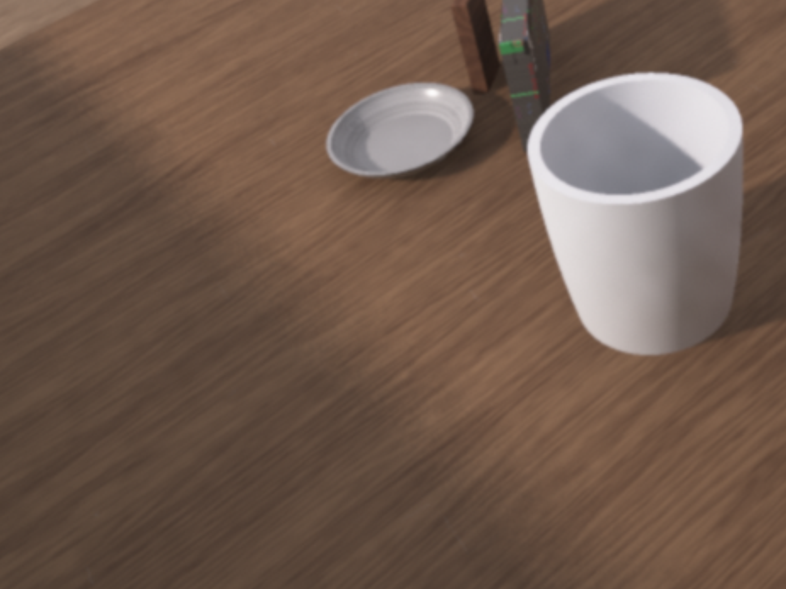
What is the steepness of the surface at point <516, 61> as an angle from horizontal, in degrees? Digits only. 90
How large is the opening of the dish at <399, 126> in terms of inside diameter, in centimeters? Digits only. 8.4
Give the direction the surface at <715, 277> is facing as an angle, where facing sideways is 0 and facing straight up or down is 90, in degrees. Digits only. 5
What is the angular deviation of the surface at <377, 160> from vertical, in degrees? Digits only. 90
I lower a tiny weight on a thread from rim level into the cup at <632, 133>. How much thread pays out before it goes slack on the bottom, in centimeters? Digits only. 9.2
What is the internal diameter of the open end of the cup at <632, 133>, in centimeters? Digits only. 7.6
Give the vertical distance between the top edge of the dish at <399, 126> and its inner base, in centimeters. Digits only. 1.3
